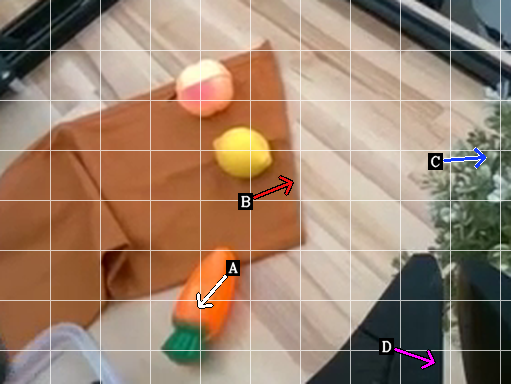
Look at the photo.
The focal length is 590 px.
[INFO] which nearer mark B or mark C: mark C
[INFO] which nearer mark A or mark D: mark D
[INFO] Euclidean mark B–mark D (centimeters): 45.9
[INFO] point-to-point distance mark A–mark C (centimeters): 26.9
